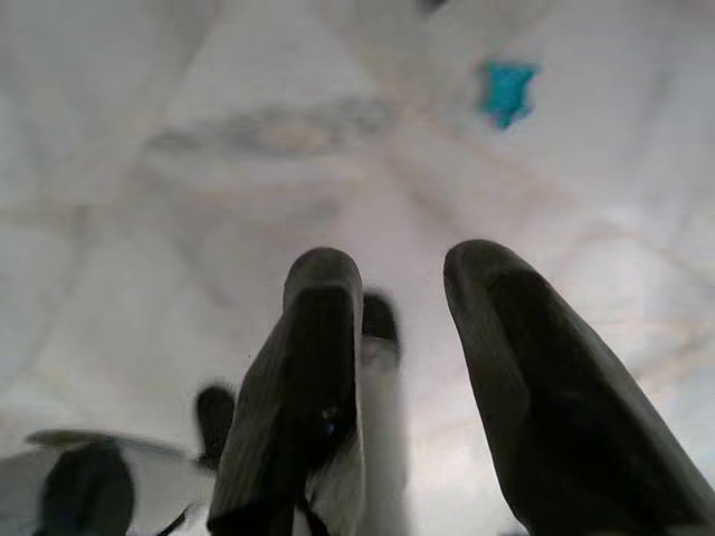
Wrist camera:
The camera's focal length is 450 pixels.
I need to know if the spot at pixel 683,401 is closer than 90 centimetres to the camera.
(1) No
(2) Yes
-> 2
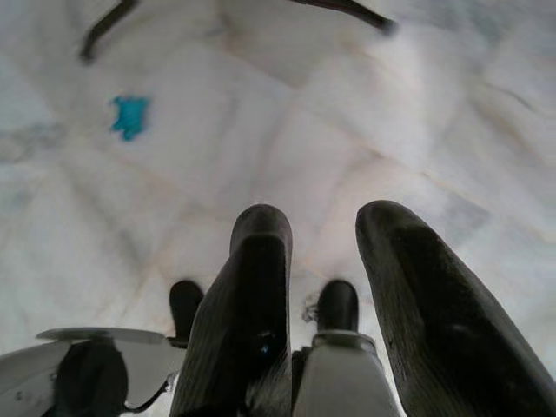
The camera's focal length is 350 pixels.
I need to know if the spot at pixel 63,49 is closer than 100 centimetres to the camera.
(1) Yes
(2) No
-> 1
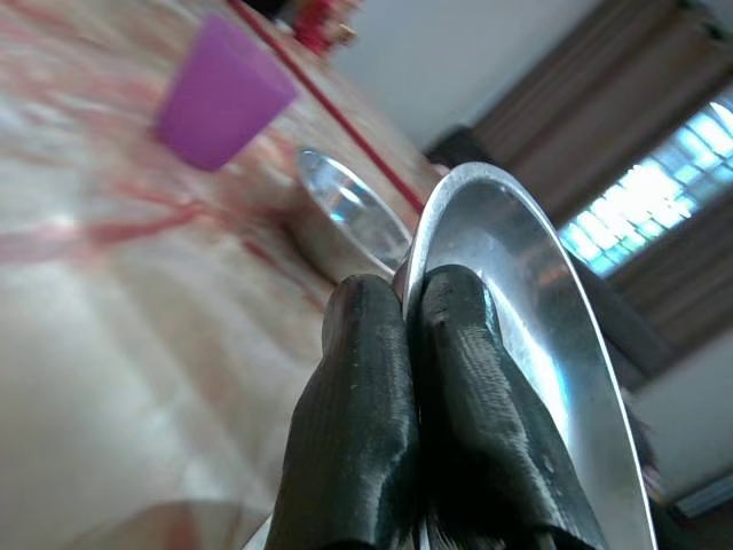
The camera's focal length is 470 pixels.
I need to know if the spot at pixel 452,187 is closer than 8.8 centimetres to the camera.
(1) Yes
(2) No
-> 2
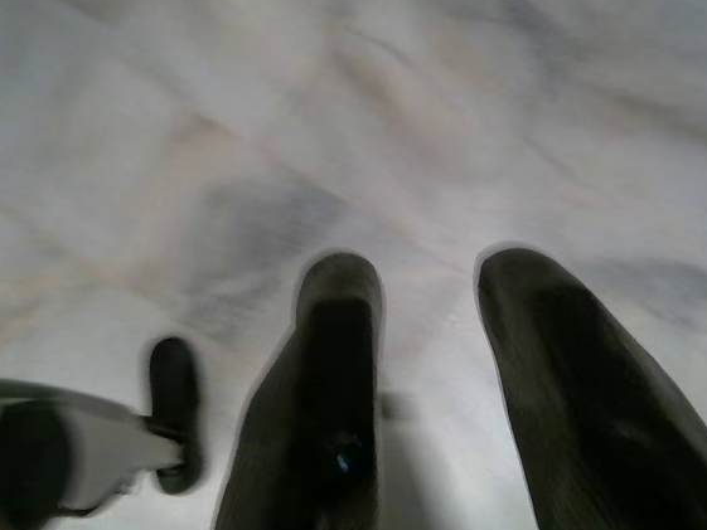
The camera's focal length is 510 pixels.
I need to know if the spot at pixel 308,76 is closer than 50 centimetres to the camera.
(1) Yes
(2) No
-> 2
